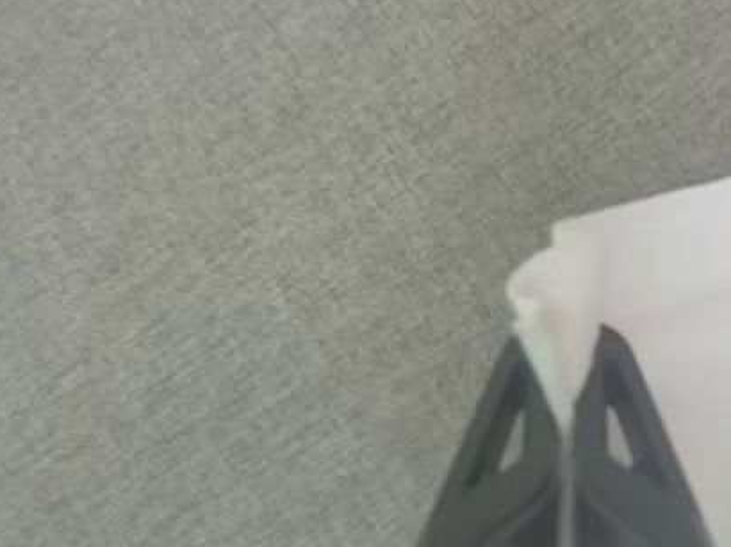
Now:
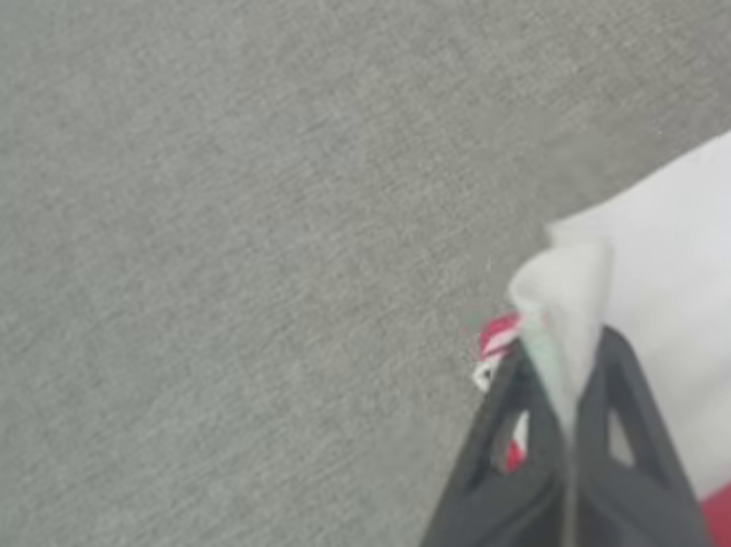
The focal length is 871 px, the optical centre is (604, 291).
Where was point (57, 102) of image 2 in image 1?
out of view
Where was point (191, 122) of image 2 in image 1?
[80, 517]
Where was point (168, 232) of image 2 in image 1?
out of view
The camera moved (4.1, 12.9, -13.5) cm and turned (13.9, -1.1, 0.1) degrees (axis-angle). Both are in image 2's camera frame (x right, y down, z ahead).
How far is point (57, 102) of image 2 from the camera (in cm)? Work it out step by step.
In image 1: out of view, so can't triangulate
Depth ≈ 28.3 cm
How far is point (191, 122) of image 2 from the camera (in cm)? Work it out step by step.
In image 1: (80, 517)
Lens distortion: too large to triangulate
Depth ≈ 27.3 cm
